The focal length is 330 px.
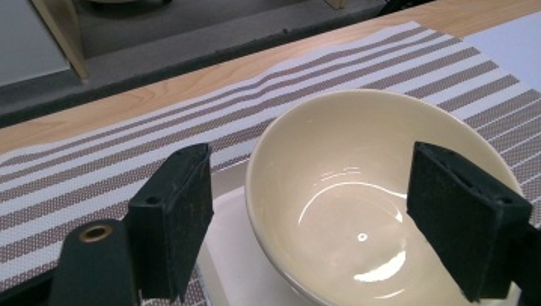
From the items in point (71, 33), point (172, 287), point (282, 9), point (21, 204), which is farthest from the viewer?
point (282, 9)

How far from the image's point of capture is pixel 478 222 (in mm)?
72

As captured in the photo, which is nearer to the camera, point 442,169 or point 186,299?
point 442,169

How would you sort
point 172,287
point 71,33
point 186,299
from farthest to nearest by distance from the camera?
point 71,33
point 186,299
point 172,287

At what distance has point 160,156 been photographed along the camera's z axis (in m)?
0.243

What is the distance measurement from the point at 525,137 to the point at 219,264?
0.244 meters

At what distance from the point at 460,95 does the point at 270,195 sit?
0.209 m

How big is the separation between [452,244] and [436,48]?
0.955 ft

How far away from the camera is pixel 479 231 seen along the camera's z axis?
0.234 feet

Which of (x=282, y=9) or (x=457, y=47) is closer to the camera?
(x=457, y=47)

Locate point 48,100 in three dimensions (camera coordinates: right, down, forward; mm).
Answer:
(-772, -184, 1142)

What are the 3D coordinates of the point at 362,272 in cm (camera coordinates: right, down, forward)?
(5.2, 6.8, 18.6)

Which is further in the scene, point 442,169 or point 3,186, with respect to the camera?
point 3,186

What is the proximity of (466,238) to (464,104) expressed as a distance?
0.233 meters

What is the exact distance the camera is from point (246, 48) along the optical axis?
1313 mm

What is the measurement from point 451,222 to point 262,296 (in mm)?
126

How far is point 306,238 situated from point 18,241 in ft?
0.585

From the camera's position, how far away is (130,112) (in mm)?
304

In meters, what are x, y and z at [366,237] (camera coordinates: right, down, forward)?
(0.059, 0.051, 0.199)

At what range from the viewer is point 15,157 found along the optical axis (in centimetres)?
26.3

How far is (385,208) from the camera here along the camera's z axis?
0.691ft

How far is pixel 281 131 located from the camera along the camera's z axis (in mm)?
170

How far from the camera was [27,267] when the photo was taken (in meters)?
0.195
